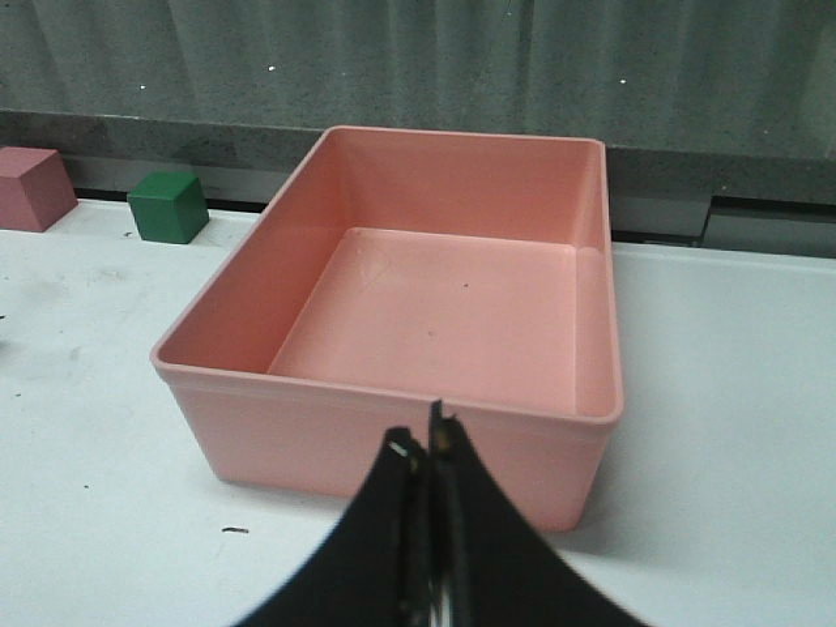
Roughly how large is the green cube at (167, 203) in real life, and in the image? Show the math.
Real size ≈ 7.4 cm
Edge pixels: (158, 171), (179, 242)
Apparent size = sqrt((179 - 158)^2 + (242 - 171)^2) = 74 px
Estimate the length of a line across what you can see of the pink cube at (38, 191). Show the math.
Real size ≈ 8.2 cm
Edge pixels: (38, 149), (38, 231)
Apparent size = 231 - 149 = 82 px
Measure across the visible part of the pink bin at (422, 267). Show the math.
Real size ≈ 23.9 cm
Edge pixels: (183, 314), (616, 337)
Apparent size = sqrt((616 - 183)^2 + (337 - 314)^2) = 434 px
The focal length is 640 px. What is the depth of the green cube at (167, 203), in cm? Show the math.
Depth = focal length * real size / apparent size = 640 * 7.4 / 74 = 64.0 cm
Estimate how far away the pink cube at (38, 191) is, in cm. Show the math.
Depth = focal length * real size / apparent size = 640 * 8.2 / 82 = 64.0 cm
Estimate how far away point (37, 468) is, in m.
0.41
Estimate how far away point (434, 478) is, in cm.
9.4
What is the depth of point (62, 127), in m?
0.65
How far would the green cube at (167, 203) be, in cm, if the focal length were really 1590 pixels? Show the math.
Depth = focal length * real size / apparent size = 1590 * 7.4 / 74 = 159.0 cm
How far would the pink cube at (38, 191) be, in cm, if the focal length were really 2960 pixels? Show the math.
Depth = focal length * real size / apparent size = 2960 * 8.2 / 82 = 296.0 cm
